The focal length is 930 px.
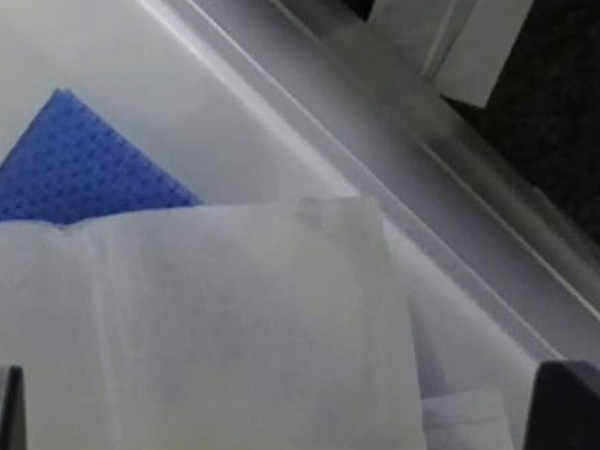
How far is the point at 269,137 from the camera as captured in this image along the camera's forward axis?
21.6 cm

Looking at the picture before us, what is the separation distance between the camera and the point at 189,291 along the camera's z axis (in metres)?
0.218

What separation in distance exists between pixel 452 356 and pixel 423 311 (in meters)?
0.013

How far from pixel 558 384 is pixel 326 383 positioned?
2.89 inches

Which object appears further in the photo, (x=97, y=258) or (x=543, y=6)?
(x=543, y=6)

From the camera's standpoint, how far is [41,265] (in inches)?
8.37

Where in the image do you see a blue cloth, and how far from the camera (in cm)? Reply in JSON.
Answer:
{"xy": [68, 165], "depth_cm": 20.9}

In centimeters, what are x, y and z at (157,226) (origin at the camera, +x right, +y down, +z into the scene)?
(-3.3, 0.0, 21.2)

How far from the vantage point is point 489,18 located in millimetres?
1090

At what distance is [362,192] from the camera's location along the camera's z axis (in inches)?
8.82

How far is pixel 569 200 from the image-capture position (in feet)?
3.789

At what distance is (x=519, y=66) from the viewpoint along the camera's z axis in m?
1.110

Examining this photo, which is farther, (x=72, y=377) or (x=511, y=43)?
(x=511, y=43)

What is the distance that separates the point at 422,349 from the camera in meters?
0.229

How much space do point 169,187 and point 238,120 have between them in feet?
0.071

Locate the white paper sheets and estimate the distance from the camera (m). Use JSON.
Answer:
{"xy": [241, 380], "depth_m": 0.224}

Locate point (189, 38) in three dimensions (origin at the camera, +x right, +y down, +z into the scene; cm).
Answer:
(-2.5, -4.2, 21.1)

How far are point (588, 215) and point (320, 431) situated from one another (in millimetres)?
986
